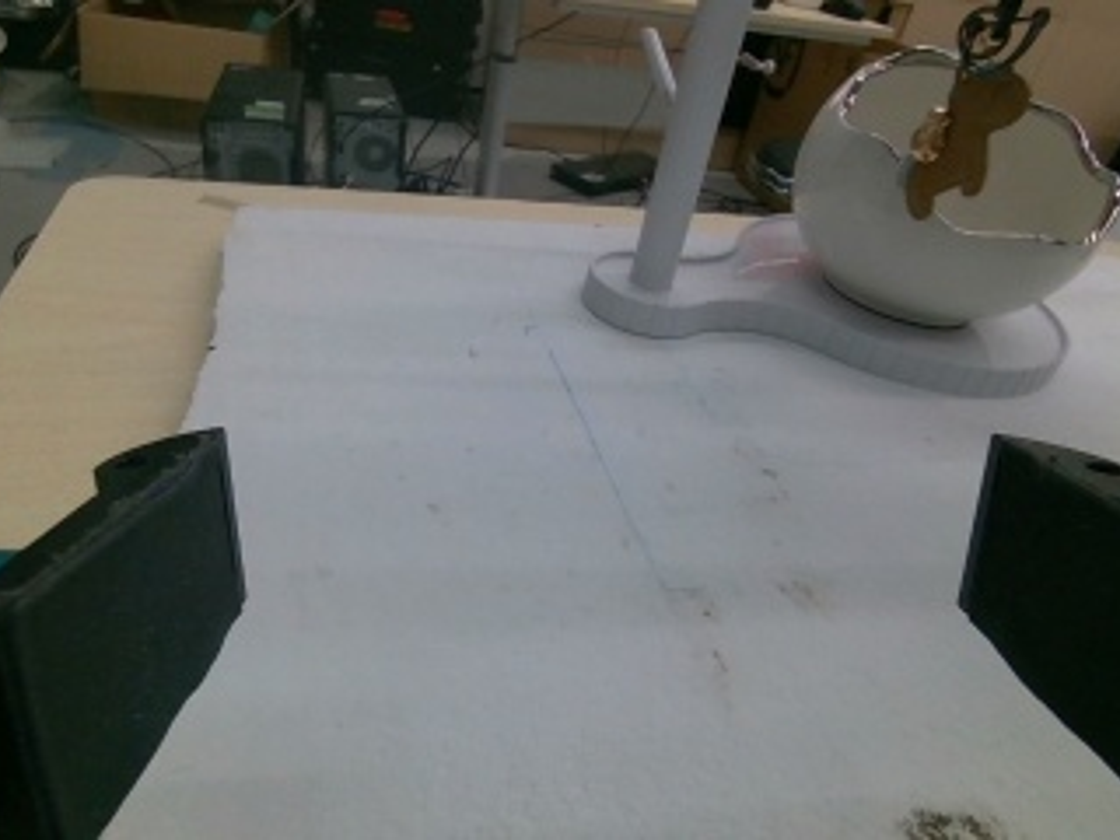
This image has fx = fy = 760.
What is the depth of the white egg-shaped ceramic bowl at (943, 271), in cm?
31.8
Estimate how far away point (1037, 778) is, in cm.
18.8
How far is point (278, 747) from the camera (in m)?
0.165
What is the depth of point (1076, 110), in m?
2.824
